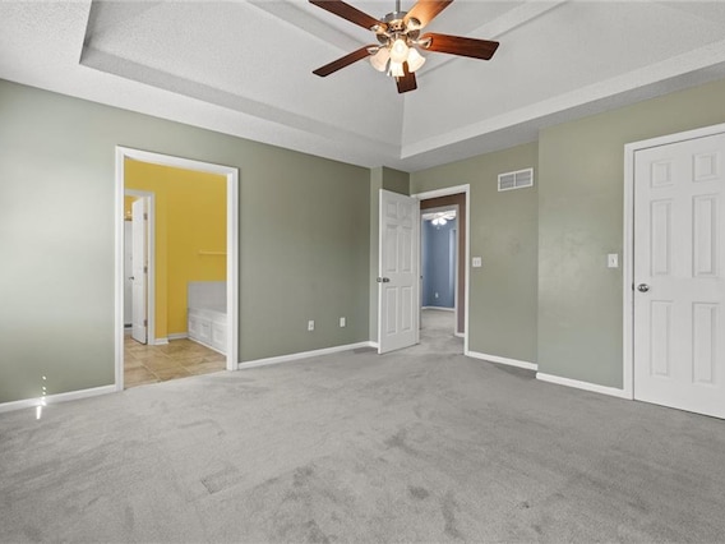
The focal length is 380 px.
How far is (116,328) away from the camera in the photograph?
3390 millimetres

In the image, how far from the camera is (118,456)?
7.32 ft

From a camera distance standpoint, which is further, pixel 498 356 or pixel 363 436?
pixel 498 356

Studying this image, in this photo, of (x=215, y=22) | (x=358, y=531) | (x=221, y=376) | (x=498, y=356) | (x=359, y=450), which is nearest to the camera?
(x=358, y=531)

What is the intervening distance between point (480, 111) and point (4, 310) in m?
4.59

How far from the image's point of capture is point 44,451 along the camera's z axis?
228cm

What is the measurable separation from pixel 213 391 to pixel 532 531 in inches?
108

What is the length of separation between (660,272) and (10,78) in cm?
541

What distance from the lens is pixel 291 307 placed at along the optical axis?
465 cm

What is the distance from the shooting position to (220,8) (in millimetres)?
2826

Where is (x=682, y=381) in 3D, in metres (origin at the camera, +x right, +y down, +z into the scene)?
(2.57, 0.88, 3.12)

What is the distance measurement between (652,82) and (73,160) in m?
4.75

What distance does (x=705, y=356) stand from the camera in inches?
119

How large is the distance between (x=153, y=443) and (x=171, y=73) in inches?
112

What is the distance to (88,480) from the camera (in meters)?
1.98

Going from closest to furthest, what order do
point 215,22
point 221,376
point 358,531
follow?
point 358,531
point 215,22
point 221,376

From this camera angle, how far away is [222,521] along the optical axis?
5.52 feet

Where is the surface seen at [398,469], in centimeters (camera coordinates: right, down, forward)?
(20, 110, 213)

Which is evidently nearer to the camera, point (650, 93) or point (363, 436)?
point (363, 436)

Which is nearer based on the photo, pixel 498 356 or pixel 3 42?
pixel 3 42

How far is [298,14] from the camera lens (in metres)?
3.00

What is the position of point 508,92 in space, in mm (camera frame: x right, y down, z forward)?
(1400, -1722, 3692)

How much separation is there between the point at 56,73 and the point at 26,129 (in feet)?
1.80
